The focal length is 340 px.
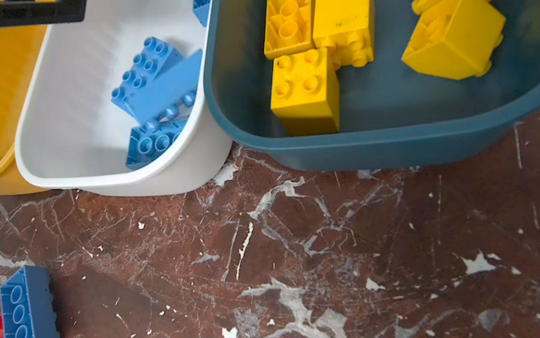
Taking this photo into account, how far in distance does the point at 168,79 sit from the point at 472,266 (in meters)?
0.224

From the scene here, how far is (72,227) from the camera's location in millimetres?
286

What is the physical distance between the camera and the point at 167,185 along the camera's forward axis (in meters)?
0.210

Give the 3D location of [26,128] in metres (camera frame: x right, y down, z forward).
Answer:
(-0.183, -0.029, 0.241)

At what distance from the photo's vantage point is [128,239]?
0.258 m

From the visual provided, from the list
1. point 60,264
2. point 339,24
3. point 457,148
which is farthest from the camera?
point 60,264

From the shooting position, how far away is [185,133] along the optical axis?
0.182m

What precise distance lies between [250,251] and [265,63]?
122 millimetres

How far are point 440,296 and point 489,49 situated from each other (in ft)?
0.398

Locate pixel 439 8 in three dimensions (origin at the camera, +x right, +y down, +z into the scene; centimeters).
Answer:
(9.3, -8.4, 20.0)

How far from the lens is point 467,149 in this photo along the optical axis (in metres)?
0.161

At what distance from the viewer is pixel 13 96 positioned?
37.5 centimetres

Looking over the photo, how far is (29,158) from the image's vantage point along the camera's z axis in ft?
0.764

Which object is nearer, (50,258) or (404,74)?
(404,74)

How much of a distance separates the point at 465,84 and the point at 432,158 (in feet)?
0.193

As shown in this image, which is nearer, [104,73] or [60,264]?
[60,264]

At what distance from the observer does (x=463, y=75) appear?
195 millimetres

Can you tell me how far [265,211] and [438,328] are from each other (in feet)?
0.359

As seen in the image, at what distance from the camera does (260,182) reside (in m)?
0.231

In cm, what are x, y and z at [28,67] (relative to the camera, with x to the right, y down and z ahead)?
(-29.3, -11.4, 39.0)

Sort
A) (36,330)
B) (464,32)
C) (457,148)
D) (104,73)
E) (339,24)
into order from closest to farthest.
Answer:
(457,148)
(464,32)
(339,24)
(36,330)
(104,73)

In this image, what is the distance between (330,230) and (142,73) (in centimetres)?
19.3

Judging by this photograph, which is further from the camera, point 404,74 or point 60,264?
point 60,264
